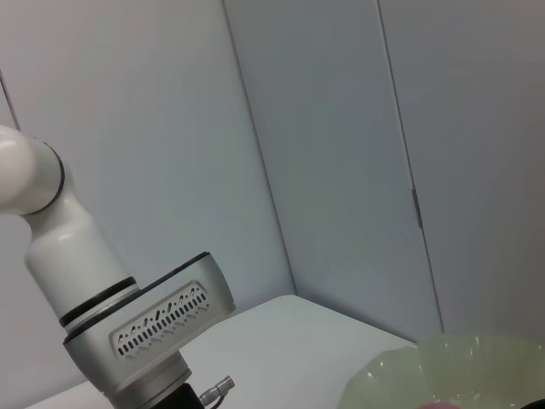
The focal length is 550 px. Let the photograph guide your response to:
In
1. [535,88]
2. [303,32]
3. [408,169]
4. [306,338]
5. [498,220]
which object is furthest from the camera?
[306,338]

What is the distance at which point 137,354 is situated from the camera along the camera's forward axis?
14.84 inches

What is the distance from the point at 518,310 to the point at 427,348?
0.098 meters

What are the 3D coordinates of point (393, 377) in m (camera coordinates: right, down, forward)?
(0.124, 0.177, 0.568)

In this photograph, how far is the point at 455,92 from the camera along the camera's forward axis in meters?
0.520

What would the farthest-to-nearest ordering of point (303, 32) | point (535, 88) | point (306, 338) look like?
1. point (306, 338)
2. point (303, 32)
3. point (535, 88)

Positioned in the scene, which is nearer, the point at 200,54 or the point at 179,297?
the point at 179,297

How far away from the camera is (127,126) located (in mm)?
849

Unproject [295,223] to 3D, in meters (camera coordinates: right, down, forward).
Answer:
(0.039, 0.032, 0.913)

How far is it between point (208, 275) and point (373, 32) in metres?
0.343

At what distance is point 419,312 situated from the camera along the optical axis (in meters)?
0.683

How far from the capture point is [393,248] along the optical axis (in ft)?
2.259

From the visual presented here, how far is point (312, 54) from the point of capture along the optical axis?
714 mm

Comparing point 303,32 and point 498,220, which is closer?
point 498,220

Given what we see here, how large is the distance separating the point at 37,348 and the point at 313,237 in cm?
44.1

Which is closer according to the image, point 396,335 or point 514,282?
point 514,282

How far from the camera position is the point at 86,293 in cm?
39.1

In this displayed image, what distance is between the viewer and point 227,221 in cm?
94.3

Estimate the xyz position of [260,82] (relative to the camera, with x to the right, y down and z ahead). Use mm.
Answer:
(-19, -191, 869)

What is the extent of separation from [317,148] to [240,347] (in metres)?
0.316

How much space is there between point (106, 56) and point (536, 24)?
0.601 meters

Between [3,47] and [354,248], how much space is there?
1.807 ft

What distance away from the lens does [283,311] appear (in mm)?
921
